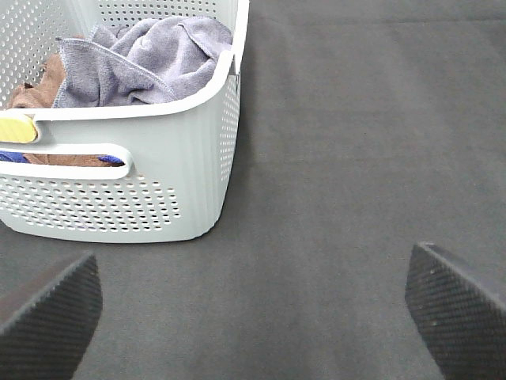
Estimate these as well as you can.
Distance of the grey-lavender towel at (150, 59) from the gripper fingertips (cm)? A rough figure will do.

41 centimeters.

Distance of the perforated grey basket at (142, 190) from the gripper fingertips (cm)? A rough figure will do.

22 centimeters.

